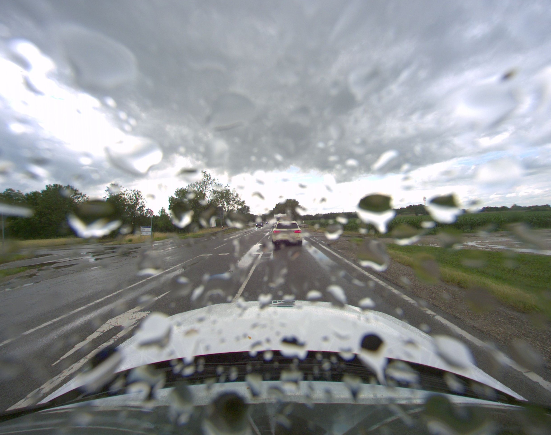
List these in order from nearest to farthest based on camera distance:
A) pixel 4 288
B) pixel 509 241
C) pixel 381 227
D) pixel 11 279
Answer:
pixel 4 288 < pixel 11 279 < pixel 509 241 < pixel 381 227

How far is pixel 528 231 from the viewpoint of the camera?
867 inches

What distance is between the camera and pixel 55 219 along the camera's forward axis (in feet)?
138

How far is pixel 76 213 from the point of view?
4573cm

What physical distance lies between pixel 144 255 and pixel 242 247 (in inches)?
204

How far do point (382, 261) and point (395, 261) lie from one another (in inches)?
26.2

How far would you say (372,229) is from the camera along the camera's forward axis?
2789 cm

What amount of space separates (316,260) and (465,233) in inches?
883

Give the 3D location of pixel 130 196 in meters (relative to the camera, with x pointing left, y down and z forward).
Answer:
(31.72, -4.65, 47.38)

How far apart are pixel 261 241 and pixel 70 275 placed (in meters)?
10.5

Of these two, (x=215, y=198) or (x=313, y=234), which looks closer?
(x=313, y=234)

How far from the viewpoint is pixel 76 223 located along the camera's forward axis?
45.8m

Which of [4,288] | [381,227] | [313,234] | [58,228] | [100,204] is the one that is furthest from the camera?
[58,228]

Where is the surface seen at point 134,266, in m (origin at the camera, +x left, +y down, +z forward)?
(5.46, 1.86, 8.40)

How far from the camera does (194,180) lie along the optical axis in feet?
143

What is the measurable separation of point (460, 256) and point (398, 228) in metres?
15.5

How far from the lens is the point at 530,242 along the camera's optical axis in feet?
46.9

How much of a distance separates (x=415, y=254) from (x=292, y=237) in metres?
6.23

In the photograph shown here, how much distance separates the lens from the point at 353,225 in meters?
30.2

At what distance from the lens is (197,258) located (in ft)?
30.8

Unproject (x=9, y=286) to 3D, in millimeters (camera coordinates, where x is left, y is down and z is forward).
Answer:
(7815, 1986, 6354)

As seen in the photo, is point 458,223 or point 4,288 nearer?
point 4,288

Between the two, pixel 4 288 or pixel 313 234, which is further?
pixel 313 234
